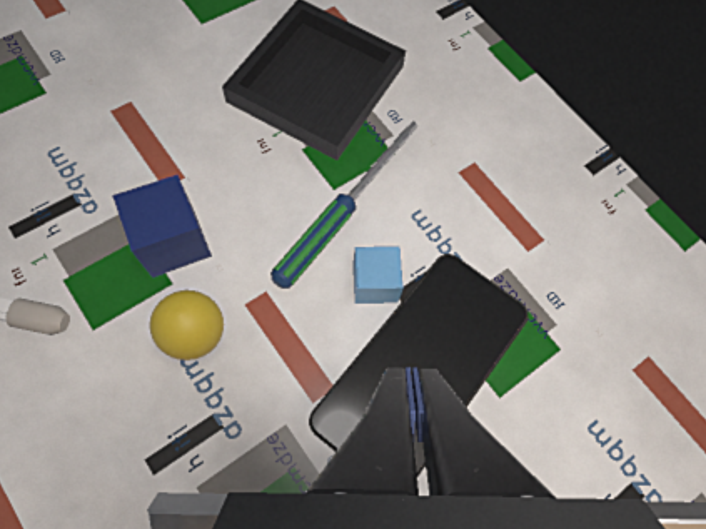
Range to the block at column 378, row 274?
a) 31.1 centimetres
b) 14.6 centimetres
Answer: a
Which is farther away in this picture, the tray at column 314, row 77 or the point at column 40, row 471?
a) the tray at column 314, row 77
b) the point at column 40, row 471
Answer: a
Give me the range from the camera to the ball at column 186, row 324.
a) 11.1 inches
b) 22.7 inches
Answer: a
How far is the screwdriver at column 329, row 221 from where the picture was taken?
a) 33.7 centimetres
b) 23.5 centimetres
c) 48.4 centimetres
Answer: a
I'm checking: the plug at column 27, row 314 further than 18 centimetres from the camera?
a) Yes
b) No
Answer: a
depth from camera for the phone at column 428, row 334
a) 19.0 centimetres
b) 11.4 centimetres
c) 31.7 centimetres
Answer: c
